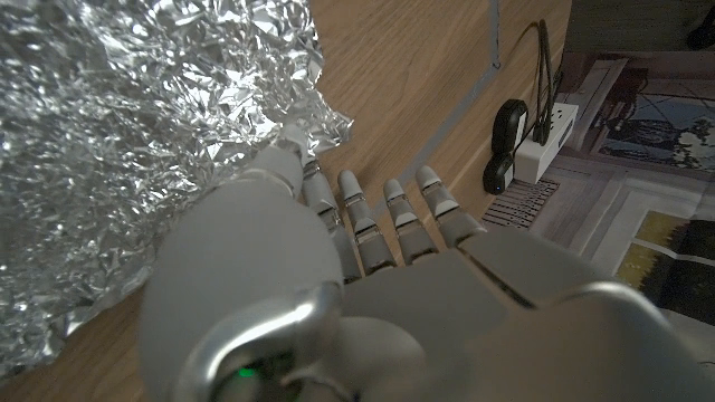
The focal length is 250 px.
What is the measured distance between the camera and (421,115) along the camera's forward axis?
10.74 inches

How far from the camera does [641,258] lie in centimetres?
35.9

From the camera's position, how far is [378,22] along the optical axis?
0.646 ft

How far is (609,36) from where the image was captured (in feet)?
4.177

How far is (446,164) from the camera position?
345mm

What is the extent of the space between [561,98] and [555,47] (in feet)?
0.635

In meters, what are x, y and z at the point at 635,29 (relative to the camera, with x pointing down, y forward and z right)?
(-0.793, 1.205, 1.371)

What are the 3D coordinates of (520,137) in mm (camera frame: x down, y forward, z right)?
(-104, 403, 272)

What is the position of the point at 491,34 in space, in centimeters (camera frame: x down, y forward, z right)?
(-19.1, 29.8, 16.6)

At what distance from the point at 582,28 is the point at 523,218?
5.046 ft

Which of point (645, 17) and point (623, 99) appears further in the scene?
point (645, 17)

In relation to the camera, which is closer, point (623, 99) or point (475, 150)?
point (475, 150)

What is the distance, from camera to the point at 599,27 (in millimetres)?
1291

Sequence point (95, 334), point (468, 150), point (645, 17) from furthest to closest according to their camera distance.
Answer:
point (645, 17), point (468, 150), point (95, 334)

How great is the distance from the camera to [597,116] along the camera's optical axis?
1.726ft

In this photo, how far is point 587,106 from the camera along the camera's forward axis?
54.1 centimetres

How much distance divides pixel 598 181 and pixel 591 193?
0.033 m

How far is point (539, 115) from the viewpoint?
448 mm

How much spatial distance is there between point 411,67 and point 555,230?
1.308ft

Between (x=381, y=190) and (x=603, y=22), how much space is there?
5.970ft

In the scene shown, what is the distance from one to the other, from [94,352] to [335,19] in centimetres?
25.6

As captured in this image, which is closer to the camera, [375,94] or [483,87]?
[375,94]

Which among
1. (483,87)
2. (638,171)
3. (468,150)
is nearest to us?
(483,87)
